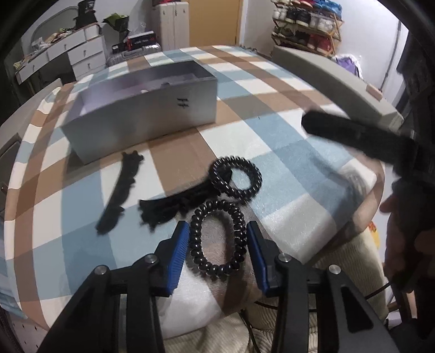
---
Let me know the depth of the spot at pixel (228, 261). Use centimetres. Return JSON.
{"value_cm": 11.9}
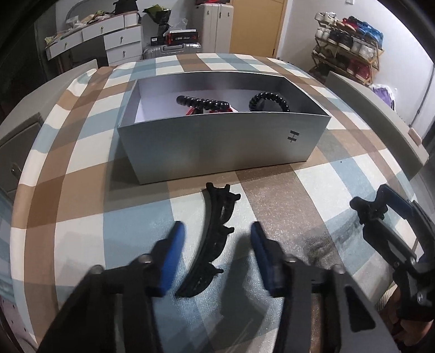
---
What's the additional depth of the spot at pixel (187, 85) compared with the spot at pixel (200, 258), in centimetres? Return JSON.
{"value_cm": 6.6}
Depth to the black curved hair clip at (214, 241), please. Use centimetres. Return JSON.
{"value_cm": 11.1}
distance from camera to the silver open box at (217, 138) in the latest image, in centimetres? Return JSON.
{"value_cm": 12.3}
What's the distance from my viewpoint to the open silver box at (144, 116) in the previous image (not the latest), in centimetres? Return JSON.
{"value_cm": 16.3}
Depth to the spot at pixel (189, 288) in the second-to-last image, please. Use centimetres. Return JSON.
{"value_cm": 10.4}
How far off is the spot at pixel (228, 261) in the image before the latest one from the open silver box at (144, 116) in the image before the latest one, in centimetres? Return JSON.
{"value_cm": 16.0}
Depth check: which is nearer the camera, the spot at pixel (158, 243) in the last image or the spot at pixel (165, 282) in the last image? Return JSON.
{"value": "spot at pixel (165, 282) in the last image"}
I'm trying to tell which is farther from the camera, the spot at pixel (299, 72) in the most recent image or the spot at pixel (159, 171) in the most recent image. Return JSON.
{"value": "spot at pixel (299, 72) in the most recent image"}
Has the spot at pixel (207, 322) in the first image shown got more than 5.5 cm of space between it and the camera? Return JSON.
{"value": true}
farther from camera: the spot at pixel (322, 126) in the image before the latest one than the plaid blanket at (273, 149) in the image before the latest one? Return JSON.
{"value": false}
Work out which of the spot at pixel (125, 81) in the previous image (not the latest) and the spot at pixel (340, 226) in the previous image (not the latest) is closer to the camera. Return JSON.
{"value": "spot at pixel (340, 226) in the previous image (not the latest)"}
